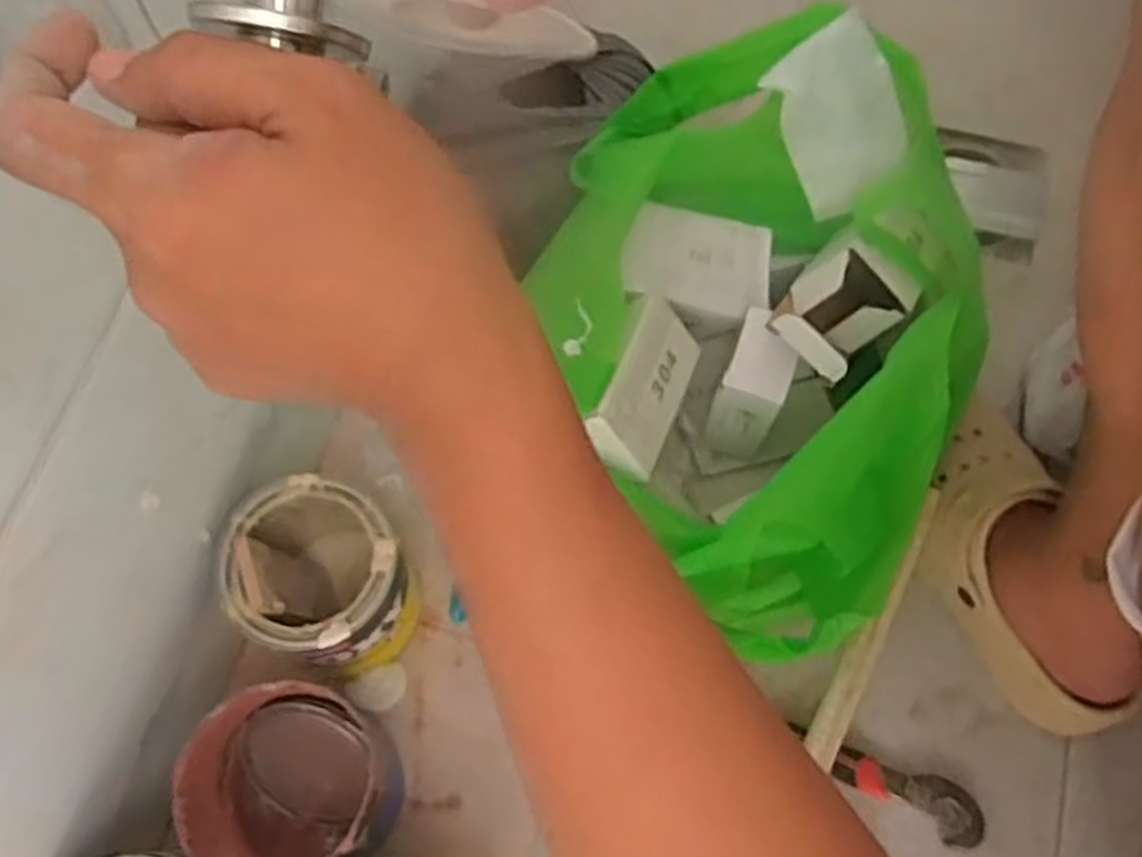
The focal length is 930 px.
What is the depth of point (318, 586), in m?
0.56
